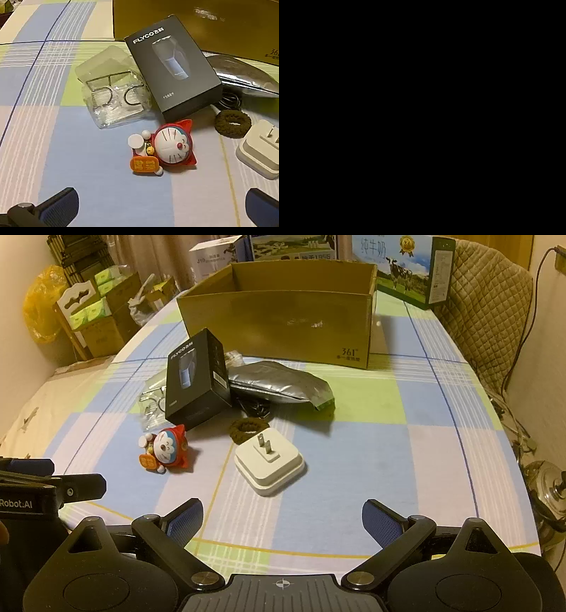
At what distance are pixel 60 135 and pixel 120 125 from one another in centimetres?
7.8

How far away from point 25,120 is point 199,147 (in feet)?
0.770

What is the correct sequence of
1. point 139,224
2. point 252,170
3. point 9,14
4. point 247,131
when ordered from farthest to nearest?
point 9,14, point 247,131, point 252,170, point 139,224

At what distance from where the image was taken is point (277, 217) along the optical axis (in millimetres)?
89

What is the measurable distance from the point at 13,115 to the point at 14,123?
0.050 feet

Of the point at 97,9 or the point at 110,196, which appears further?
the point at 97,9

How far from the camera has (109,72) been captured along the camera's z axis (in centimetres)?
36.1

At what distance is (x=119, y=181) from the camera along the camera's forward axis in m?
0.274

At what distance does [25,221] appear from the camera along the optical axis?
7.9cm

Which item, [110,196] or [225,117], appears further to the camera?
[225,117]

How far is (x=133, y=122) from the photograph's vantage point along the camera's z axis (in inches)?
13.07

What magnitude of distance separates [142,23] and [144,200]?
0.982ft

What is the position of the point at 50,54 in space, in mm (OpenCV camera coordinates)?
(-161, -108, 434)

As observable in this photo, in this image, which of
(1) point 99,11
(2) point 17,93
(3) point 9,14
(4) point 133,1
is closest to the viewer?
(2) point 17,93

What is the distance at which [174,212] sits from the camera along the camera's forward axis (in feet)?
0.821

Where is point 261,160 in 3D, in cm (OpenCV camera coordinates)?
(14.3, 5.4, 27.2)

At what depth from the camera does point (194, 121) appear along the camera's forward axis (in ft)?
1.103

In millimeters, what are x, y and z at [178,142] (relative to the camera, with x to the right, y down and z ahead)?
(40, 29, 259)

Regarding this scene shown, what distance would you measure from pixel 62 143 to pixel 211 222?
0.650ft

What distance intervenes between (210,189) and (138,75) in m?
0.173

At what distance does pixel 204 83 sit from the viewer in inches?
11.15

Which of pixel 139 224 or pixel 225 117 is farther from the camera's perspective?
pixel 225 117

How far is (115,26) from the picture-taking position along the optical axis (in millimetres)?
441
